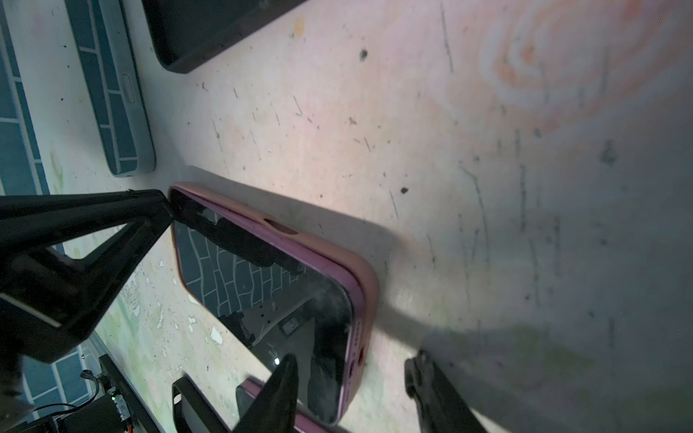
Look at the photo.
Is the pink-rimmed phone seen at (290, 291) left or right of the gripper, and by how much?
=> 2.6 centimeters left
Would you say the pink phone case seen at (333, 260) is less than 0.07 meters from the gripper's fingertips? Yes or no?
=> Yes
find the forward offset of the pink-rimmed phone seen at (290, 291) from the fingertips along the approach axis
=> 2.2 centimeters
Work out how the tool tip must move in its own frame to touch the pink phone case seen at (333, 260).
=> 0.6 centimeters left, then 3.2 centimeters up, then 2.0 centimeters forward
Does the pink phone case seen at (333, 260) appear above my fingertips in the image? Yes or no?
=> Yes
